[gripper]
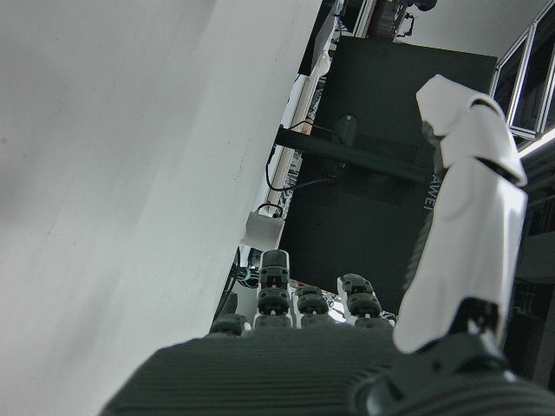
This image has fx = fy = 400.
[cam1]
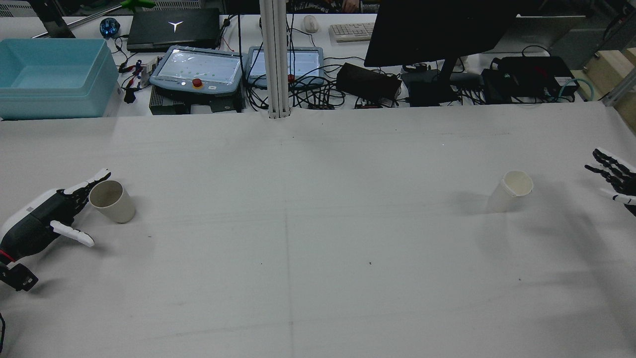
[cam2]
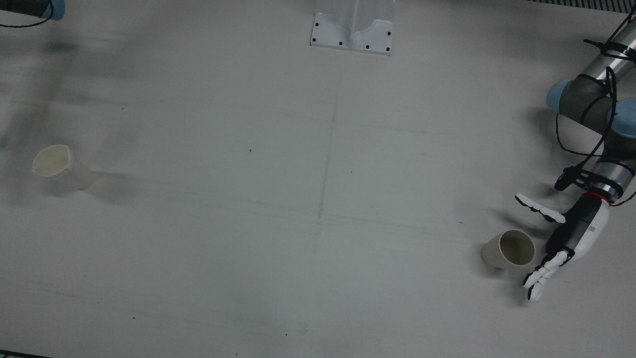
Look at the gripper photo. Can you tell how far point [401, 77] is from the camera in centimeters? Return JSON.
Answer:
{"value_cm": 80.7}
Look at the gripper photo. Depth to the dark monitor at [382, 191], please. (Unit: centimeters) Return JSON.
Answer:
{"value_cm": 78.3}
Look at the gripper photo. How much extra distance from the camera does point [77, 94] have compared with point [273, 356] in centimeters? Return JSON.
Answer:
{"value_cm": 10.8}
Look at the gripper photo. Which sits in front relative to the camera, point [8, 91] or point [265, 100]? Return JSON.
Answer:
{"value": "point [8, 91]"}
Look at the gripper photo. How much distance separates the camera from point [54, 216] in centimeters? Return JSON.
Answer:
{"value_cm": 20.5}
